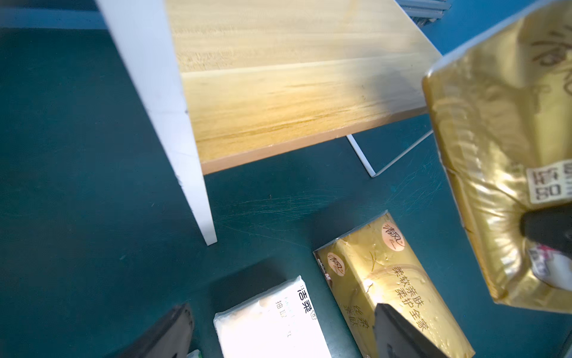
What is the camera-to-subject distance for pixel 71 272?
0.620 feet

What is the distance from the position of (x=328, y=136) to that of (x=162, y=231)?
204mm

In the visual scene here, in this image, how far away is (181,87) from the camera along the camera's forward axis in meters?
0.060

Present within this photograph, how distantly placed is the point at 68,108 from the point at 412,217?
0.494 meters

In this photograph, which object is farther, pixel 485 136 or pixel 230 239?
pixel 230 239

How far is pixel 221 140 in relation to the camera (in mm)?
96

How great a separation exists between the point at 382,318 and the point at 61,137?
0.347m

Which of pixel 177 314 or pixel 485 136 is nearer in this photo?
pixel 177 314

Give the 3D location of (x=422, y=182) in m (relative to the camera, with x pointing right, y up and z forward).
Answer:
(0.248, 0.009, 0.356)

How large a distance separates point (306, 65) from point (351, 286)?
0.633ft

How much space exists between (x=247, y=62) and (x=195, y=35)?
0.110 feet

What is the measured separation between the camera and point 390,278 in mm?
198

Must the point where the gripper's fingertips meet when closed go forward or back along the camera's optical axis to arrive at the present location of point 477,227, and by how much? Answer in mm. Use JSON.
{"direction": "forward", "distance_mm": 27}

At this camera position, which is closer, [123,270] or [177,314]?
[177,314]

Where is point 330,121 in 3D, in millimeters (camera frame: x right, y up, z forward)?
(28, 37, 120)

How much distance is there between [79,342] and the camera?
0.569 feet

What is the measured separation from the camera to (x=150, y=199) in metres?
0.230

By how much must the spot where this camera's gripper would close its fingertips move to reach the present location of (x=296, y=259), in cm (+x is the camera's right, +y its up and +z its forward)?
(1.6, -3.3, 15.3)

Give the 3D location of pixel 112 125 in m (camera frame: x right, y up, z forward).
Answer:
(-0.213, 0.073, 0.249)

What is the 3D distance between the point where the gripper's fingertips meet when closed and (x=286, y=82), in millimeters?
115

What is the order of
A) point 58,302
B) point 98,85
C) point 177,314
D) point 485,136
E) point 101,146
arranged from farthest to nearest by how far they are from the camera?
point 98,85, point 101,146, point 58,302, point 485,136, point 177,314

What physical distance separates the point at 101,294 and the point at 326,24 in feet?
0.993

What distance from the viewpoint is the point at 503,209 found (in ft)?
0.379

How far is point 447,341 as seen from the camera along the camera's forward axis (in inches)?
7.41

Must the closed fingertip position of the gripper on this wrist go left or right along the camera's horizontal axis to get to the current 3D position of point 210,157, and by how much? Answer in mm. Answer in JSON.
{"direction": "left", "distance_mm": 34}

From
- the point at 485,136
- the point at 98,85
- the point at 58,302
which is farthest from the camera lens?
the point at 98,85

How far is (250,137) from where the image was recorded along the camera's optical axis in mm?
101
